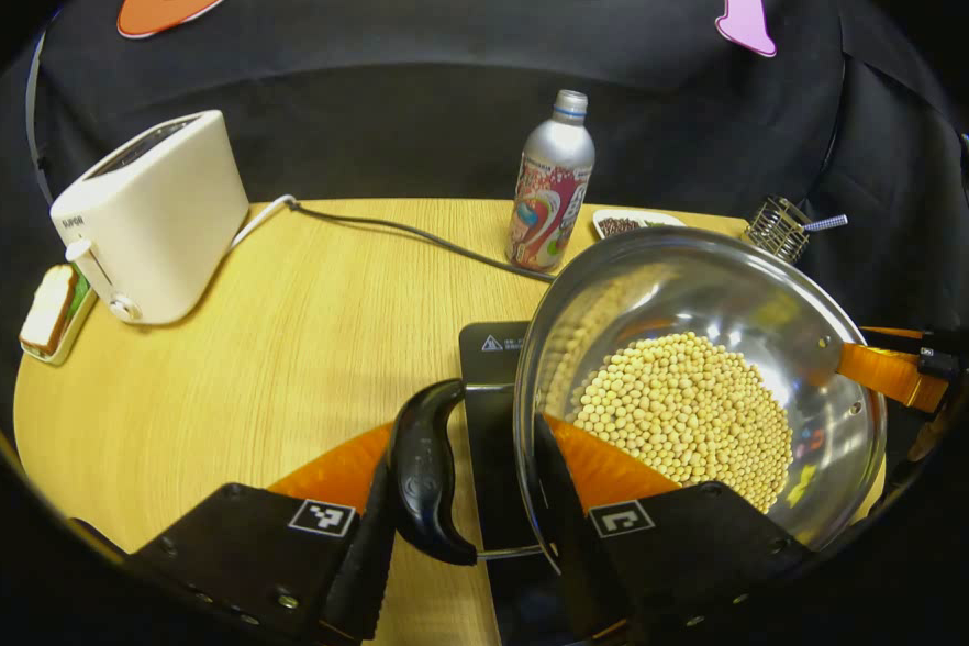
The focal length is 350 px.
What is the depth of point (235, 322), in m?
0.25
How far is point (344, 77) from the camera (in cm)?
38.3
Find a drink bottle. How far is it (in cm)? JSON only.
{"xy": [553, 182], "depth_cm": 26.5}
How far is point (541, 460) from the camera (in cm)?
10.7
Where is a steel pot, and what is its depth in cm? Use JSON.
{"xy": [771, 314], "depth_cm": 19.9}
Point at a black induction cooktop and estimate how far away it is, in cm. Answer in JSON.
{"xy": [491, 349], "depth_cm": 19.7}
